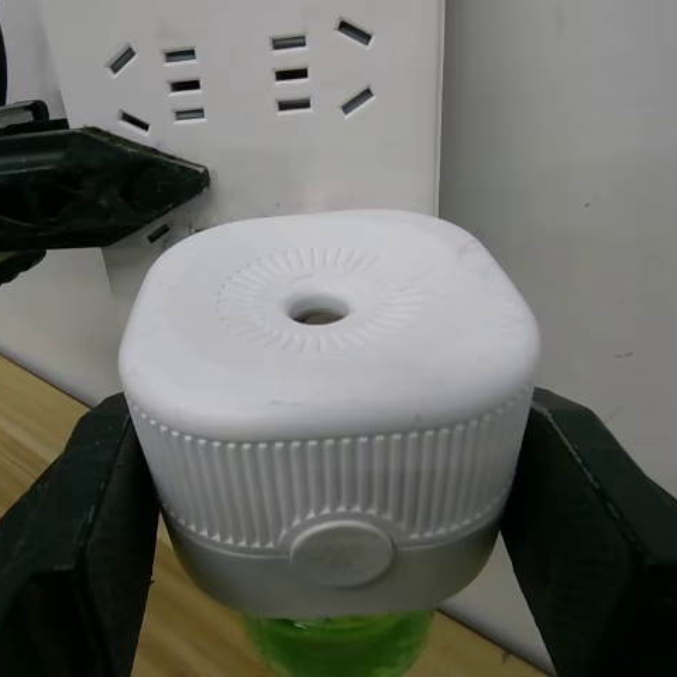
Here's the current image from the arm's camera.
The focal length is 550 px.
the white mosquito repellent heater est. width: 2.0 in.
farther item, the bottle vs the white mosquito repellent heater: The bottle.
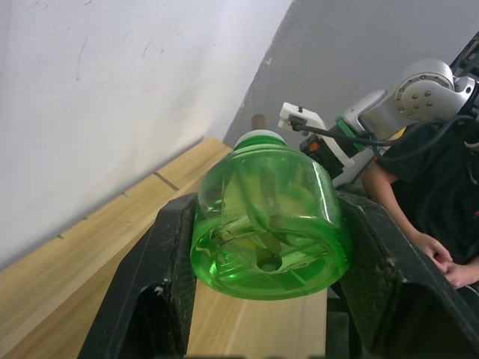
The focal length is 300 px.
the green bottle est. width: 1.6 in.
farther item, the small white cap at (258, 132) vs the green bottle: The small white cap.
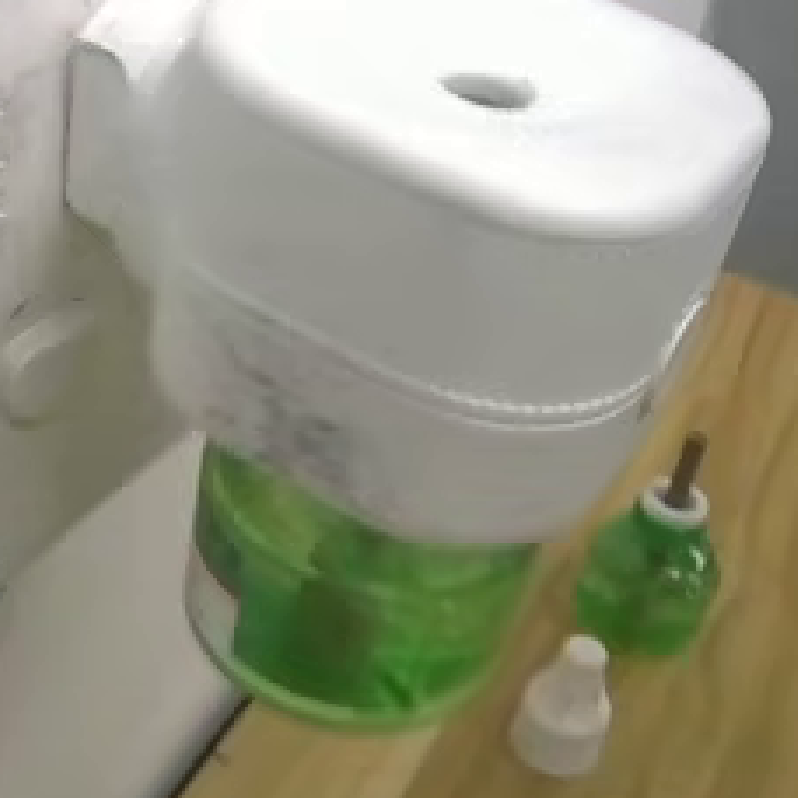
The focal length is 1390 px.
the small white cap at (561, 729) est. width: 1.0 in.
